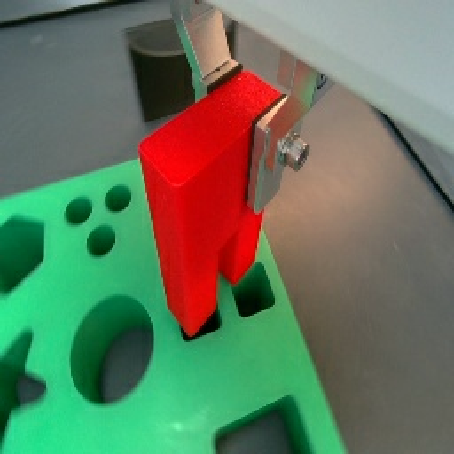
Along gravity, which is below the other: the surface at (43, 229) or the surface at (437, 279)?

surface at (437, 279)

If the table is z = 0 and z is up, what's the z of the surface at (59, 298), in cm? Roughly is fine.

5

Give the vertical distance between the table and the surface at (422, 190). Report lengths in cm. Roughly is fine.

0

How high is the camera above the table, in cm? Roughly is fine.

23

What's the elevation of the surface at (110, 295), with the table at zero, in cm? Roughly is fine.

5

